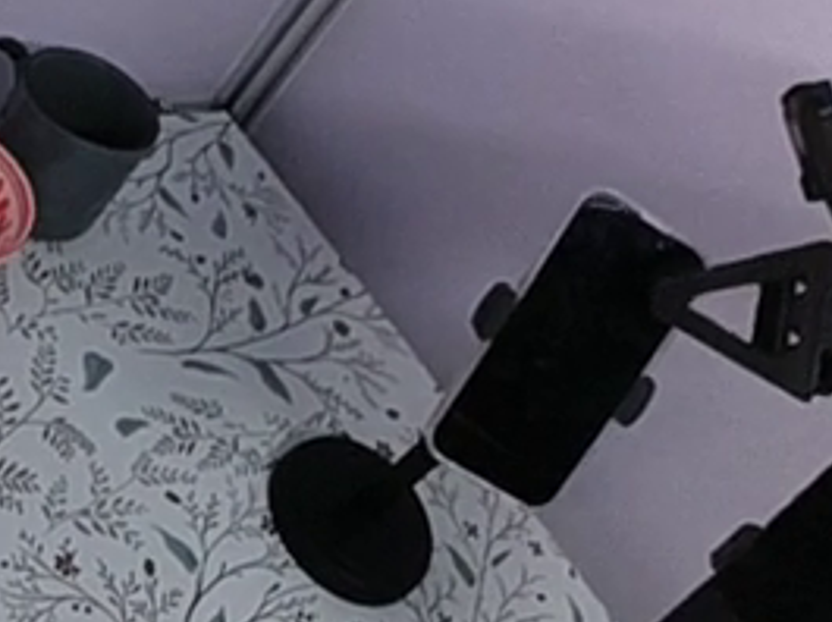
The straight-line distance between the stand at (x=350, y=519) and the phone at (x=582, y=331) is 0.215m.
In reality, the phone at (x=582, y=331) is 0.066m wide.
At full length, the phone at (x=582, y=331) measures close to 0.142m.
